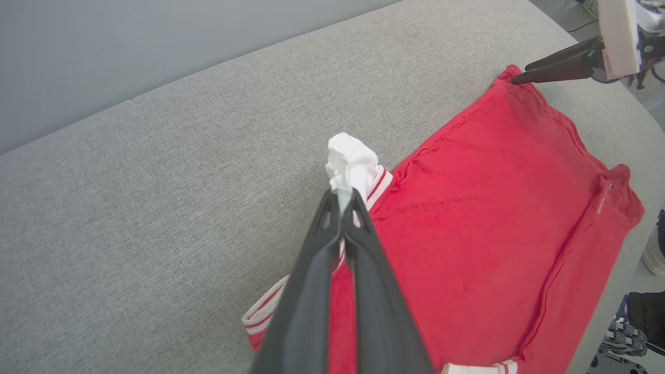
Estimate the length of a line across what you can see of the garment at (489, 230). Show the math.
Real size: about 24.8 cm
Edge pixels: (408, 156), (588, 319)
Size in the image = sqrt((588 - 408)^2 + (319 - 156)^2) = 243 px
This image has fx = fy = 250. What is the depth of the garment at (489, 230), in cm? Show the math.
Distance = focal length * real size / size in the image = 250 * 24.8 / 243 = 25.5 cm
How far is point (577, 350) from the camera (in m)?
0.229
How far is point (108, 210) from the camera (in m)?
0.195
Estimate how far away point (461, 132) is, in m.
0.280
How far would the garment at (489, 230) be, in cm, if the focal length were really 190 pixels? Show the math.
Distance = focal length * real size / size in the image = 190 * 24.8 / 243 = 19.4 cm
